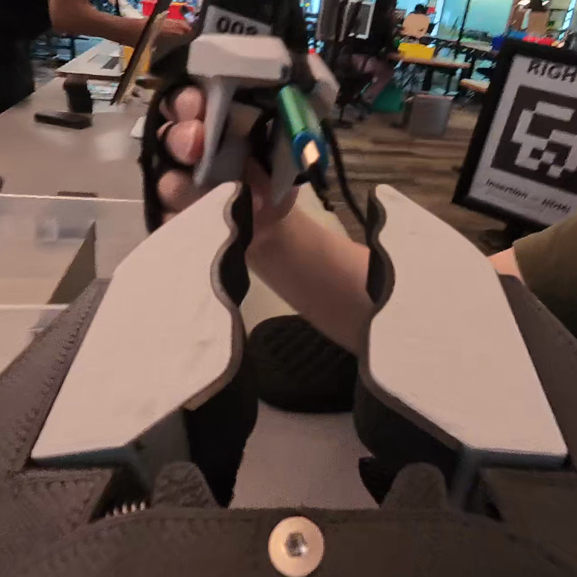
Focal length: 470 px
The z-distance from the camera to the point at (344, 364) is 47.1 centimeters.
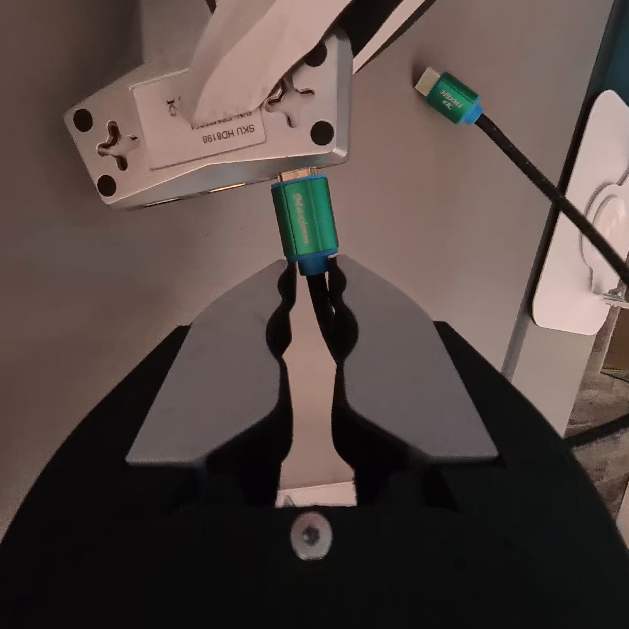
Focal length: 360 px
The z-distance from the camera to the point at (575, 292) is 37.0 centimeters.
